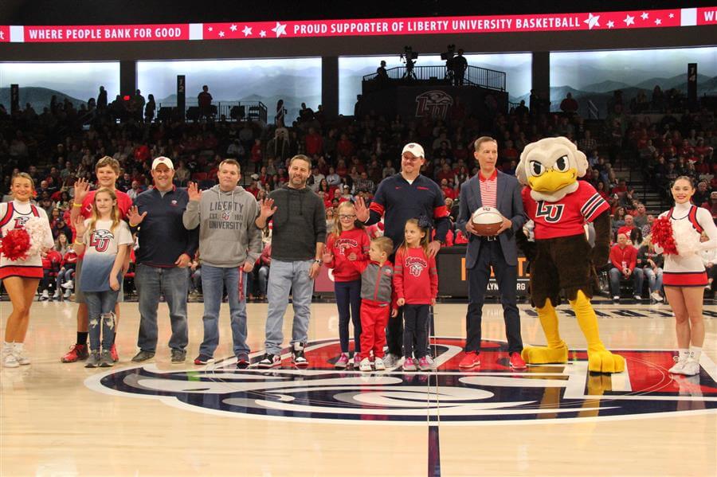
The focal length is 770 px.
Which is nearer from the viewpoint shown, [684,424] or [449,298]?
[684,424]

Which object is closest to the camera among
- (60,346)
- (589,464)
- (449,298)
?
(589,464)

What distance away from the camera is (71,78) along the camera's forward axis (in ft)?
84.4

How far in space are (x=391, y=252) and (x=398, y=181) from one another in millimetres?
639

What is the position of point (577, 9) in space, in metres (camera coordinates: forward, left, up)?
(20.47, -5.82, 6.08)

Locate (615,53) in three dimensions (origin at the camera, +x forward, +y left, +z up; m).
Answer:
(24.48, -8.18, 5.88)

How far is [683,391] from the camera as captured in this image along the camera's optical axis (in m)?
5.31

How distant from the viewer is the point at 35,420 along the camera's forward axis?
14.8 feet

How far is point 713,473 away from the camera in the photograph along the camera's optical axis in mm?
3516

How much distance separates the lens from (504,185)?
20.7ft

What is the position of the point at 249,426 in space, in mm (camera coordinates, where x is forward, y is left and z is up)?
(4367, 617, -1068)

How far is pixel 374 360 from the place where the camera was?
245 inches

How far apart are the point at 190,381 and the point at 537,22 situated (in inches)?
607

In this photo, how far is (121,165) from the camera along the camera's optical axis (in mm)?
19250

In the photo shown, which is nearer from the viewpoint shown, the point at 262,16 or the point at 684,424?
the point at 684,424

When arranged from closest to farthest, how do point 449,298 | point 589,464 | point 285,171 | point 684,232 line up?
point 589,464 → point 684,232 → point 449,298 → point 285,171

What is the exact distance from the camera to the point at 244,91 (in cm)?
2578

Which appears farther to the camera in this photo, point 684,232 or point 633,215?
point 633,215

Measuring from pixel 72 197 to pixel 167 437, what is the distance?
13946mm

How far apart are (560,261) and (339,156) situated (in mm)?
13310

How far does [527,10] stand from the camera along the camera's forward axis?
20.7 metres

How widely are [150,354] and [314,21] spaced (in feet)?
45.9

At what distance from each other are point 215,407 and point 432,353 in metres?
2.67
